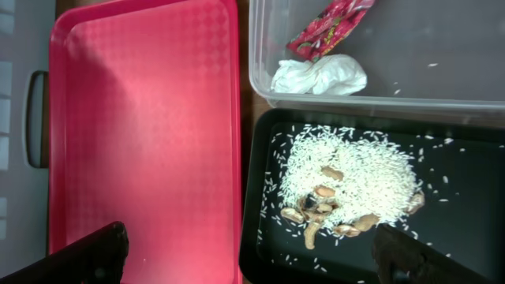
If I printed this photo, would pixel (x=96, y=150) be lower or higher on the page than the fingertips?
higher
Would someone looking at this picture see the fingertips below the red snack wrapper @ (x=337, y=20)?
yes
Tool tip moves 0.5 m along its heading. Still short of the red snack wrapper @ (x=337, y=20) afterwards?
no
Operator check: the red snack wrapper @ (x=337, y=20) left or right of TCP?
right
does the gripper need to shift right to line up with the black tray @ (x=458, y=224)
yes
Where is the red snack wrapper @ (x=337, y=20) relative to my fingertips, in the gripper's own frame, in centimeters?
right by 8.6 cm, up by 7.5 cm, forward by 21.2 cm
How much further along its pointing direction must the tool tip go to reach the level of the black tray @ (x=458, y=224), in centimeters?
approx. 12.2 cm
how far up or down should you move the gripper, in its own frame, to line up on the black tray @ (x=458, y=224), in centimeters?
down by 10.6 cm
